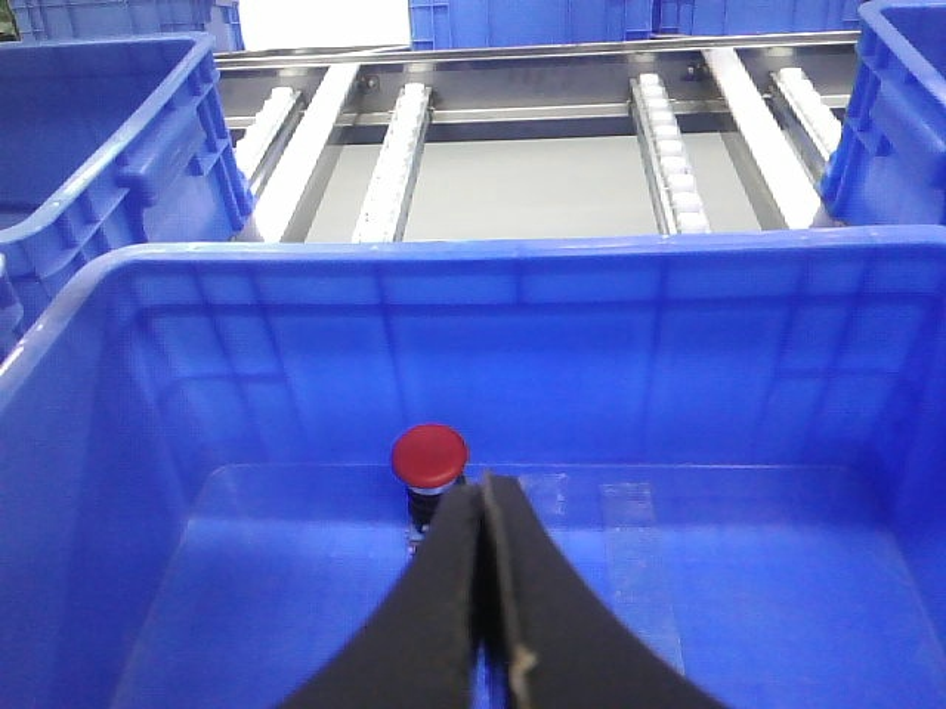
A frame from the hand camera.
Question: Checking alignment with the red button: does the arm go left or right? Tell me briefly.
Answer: The red button? left.

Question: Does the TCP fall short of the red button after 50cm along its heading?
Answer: No.

